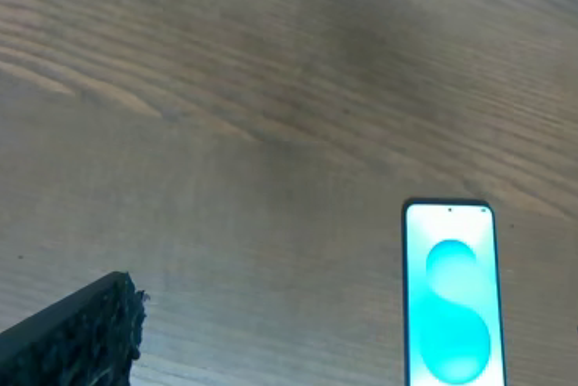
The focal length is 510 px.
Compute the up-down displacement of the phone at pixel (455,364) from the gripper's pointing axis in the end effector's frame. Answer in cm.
Down 24.6 cm
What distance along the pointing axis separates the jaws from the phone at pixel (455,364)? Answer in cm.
18.2 cm
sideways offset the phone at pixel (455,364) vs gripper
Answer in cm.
Right 6.4 cm
